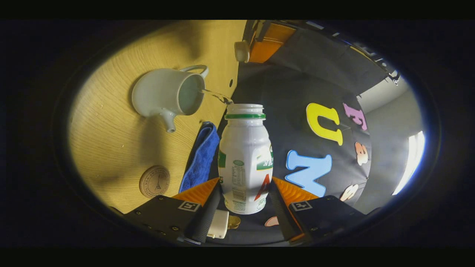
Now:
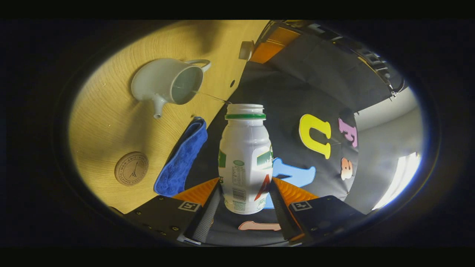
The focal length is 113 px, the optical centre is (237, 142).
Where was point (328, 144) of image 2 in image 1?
[338, 130]
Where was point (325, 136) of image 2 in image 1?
[334, 123]
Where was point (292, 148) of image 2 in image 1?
[304, 138]
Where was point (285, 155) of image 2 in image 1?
[299, 146]
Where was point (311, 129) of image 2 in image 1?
[318, 117]
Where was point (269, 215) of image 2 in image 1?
hidden
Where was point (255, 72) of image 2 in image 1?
[250, 69]
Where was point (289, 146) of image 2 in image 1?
[301, 136]
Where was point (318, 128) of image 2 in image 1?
[325, 116]
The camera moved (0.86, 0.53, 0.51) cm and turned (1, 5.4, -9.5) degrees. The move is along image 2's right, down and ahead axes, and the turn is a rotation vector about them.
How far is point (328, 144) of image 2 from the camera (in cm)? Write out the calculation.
In image 1: (338, 130)
Lens distortion: too large to triangulate
Depth ≈ 55.2 cm
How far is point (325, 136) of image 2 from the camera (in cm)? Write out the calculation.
In image 1: (334, 123)
Lens distortion: too large to triangulate
Depth ≈ 55.4 cm
